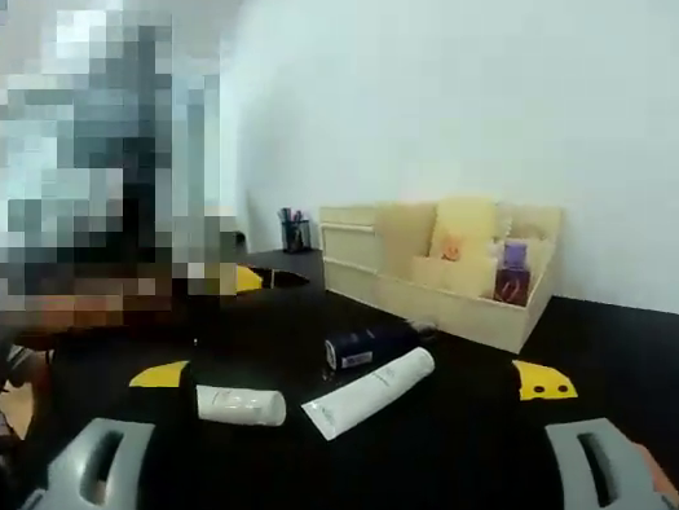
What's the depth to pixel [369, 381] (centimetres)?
approximately 20.7 centimetres
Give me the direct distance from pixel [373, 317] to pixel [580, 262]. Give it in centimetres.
approximately 34.6 centimetres
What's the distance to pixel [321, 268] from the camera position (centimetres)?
approximately 65.1 centimetres
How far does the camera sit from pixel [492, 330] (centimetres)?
approximately 25.2 centimetres
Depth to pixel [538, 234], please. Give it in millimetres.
approximately 332 millimetres
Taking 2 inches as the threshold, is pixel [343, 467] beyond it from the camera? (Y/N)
Y
